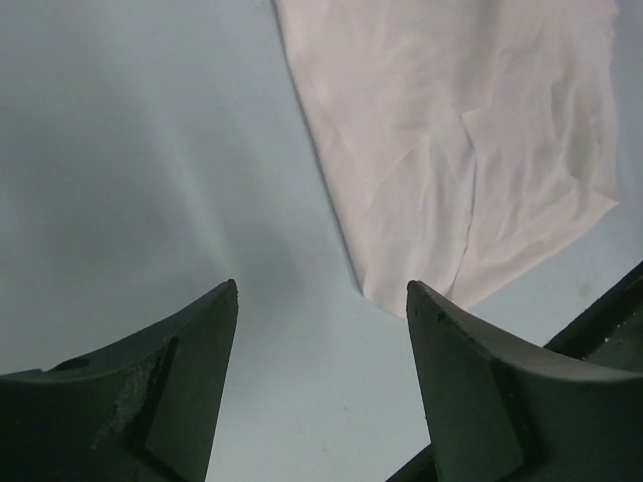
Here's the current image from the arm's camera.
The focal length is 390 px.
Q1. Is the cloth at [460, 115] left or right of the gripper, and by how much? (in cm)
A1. 8.4 cm to the right.

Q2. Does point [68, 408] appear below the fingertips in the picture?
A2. Yes.

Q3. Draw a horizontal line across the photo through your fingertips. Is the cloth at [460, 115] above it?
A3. Yes.

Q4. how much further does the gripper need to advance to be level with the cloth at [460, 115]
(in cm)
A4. Approximately 12.4 cm.

